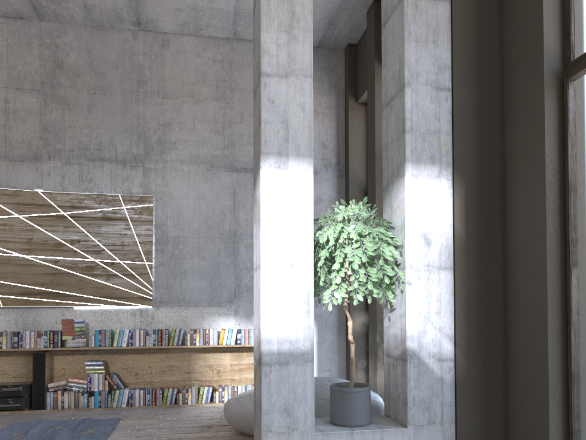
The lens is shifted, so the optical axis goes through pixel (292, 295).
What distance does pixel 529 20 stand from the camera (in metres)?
3.78

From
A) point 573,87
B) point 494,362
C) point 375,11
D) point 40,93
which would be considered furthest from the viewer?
point 40,93

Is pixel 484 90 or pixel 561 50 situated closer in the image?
pixel 561 50

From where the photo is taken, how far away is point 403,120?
3.98m

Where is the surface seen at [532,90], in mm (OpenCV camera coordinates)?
(1789, -1529, 3749)

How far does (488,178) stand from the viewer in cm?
408

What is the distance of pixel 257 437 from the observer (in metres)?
3.90

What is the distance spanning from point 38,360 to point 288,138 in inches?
178

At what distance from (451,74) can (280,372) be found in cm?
276

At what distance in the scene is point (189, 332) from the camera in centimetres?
695

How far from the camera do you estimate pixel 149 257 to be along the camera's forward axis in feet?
22.5

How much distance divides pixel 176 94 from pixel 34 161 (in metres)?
2.10

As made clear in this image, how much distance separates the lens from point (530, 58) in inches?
148

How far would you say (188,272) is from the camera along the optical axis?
6968mm

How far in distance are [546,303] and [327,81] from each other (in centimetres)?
515

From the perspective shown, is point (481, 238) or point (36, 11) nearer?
point (481, 238)

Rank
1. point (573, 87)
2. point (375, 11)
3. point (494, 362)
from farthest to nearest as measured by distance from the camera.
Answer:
point (375, 11) → point (494, 362) → point (573, 87)

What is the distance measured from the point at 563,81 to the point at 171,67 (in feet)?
17.1

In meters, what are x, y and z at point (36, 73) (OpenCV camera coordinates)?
(-3.40, -2.95, 6.66)

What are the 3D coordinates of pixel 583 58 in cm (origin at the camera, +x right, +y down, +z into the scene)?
(201, -164, 348)

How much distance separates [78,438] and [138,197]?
332cm

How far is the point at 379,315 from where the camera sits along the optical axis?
20.2 feet

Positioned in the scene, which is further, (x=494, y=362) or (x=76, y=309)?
(x=76, y=309)
